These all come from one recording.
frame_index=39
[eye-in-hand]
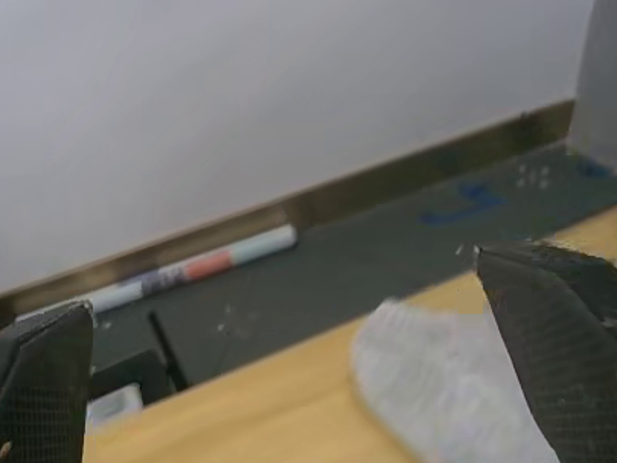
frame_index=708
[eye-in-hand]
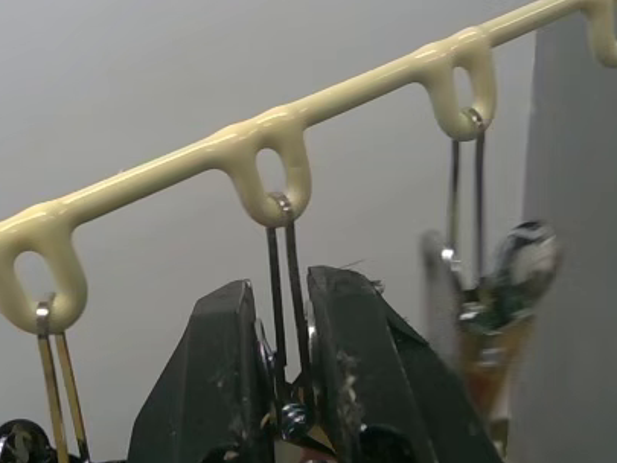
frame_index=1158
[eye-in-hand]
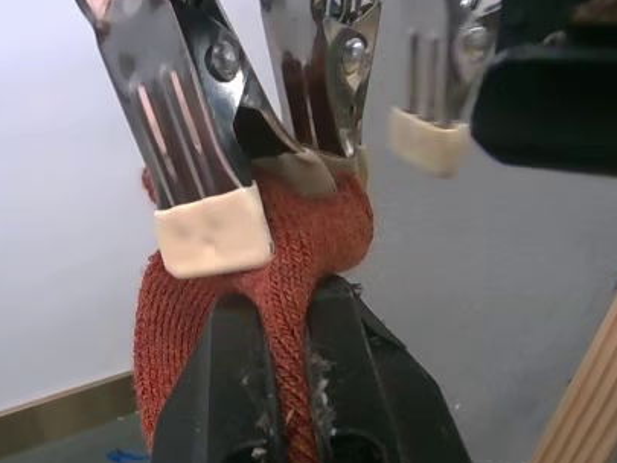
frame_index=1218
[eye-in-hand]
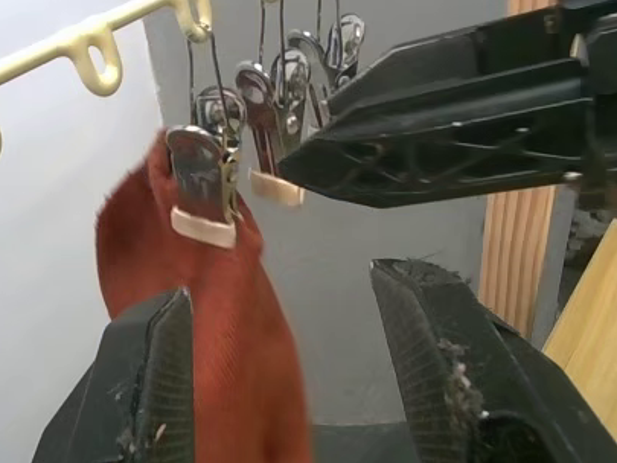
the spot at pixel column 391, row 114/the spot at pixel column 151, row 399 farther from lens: The spot at pixel column 391, row 114
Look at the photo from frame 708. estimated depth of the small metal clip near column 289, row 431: 8.6 centimeters
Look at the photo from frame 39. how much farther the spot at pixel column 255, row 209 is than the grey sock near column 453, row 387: 83.5 centimeters
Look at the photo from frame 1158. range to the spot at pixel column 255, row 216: 8.6 centimeters
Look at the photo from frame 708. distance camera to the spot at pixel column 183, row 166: 11.5 centimeters
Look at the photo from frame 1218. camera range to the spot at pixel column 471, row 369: 7.2 centimeters
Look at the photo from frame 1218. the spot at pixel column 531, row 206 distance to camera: 46.9 centimeters
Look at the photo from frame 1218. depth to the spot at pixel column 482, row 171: 13.5 centimeters
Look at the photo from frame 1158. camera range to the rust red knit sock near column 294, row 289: 8.2 centimeters
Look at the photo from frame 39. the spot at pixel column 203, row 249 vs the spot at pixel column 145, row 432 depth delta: 86.0 centimeters
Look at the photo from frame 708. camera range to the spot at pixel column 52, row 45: 62.8 centimeters
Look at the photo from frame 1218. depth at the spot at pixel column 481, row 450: 6.7 centimeters
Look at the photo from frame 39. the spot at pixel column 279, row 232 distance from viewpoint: 116.5 centimeters
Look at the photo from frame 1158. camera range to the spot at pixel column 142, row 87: 8.3 centimeters
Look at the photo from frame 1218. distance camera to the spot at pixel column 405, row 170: 13.8 centimeters
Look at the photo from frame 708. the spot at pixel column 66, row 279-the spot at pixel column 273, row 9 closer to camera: The spot at pixel column 66, row 279
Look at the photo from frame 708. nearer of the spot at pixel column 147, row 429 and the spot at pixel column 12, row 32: The spot at pixel column 147, row 429
